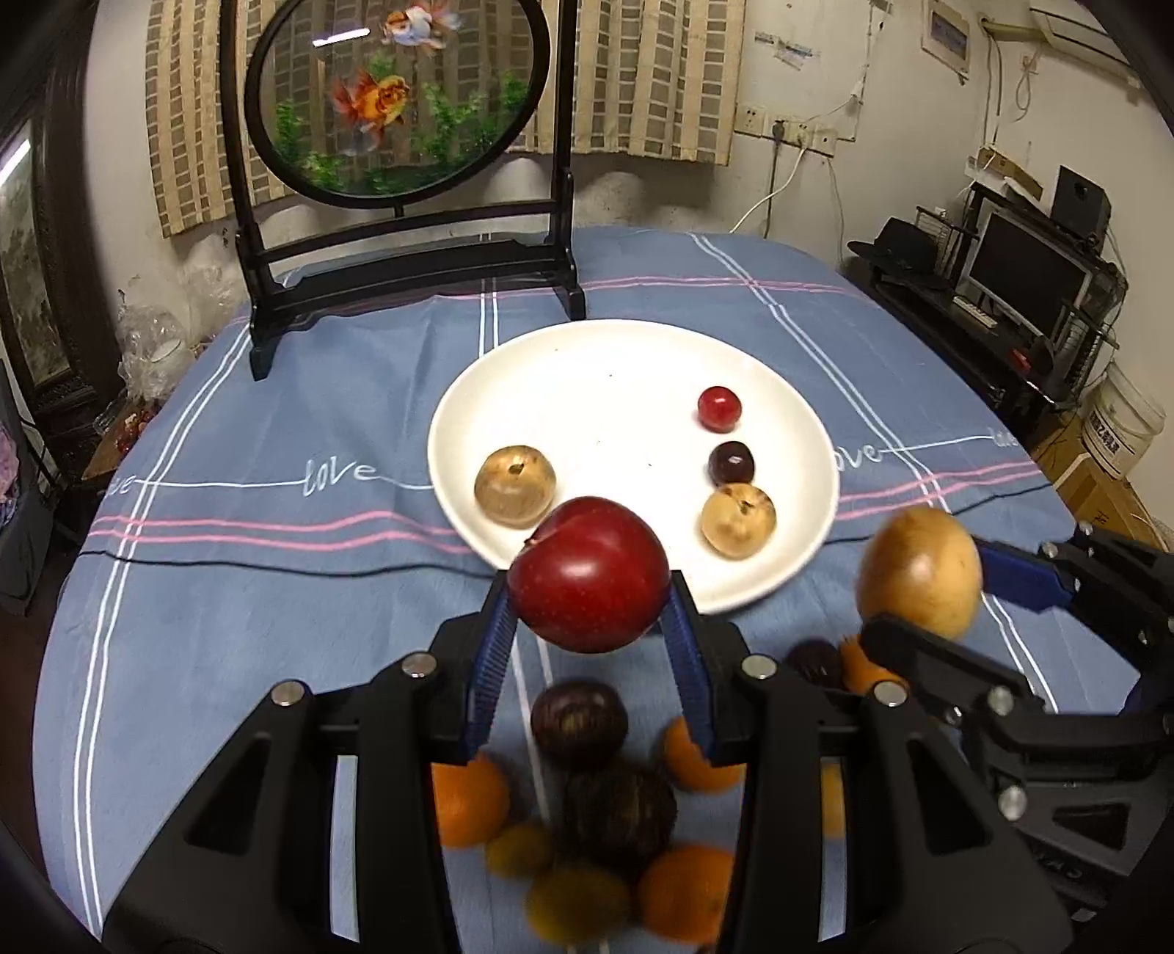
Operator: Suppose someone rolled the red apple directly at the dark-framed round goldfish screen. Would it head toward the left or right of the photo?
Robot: left
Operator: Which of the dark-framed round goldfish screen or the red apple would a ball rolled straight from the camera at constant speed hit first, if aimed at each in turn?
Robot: the red apple
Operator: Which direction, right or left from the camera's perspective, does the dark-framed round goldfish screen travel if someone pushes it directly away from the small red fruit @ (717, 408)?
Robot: left
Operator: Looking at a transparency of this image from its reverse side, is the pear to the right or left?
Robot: left
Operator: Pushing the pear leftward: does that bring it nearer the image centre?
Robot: yes
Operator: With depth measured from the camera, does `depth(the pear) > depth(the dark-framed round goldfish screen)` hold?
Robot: no
